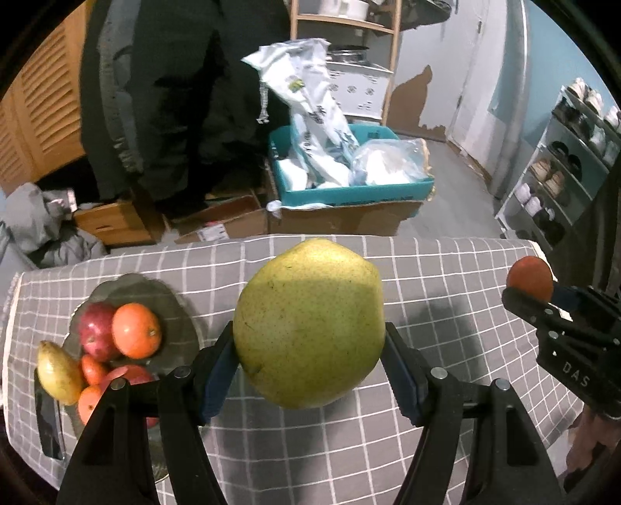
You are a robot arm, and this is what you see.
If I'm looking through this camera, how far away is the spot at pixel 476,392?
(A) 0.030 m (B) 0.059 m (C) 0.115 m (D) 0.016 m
(B) 0.059 m
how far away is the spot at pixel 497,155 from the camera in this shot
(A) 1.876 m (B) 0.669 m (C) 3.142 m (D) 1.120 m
(D) 1.120 m
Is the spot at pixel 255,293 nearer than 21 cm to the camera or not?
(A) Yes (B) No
(A) Yes
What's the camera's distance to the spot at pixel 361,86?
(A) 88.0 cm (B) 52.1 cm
(B) 52.1 cm
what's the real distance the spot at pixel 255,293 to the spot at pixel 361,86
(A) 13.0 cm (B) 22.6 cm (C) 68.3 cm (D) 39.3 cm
(C) 68.3 cm
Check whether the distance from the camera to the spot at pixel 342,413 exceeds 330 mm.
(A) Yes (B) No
(B) No
